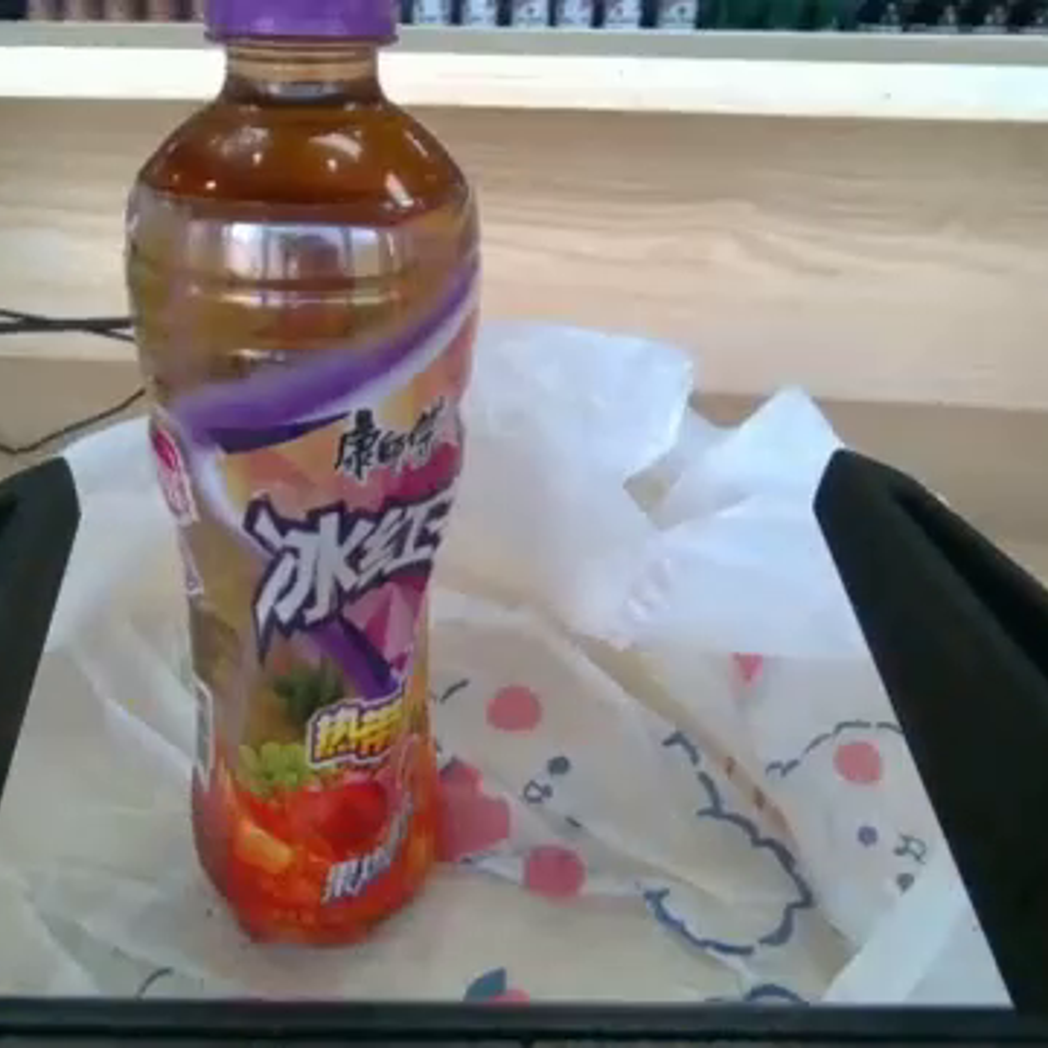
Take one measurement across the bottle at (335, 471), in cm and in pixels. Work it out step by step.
Actual size: about 5.5 cm
Edges: (158, 471), (458, 471)
Apparent size = 458 - 158 = 300 px
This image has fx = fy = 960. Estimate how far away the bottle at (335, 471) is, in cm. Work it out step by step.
Depth = focal length * actual size / apparent size = 960 * 5.5 / 300 = 17.6 cm
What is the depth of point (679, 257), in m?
0.479
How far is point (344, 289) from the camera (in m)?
0.149
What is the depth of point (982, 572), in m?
0.098
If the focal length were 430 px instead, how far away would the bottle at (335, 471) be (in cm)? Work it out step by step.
Depth = focal length * actual size / apparent size = 430 * 5.5 / 300 = 7.9 cm
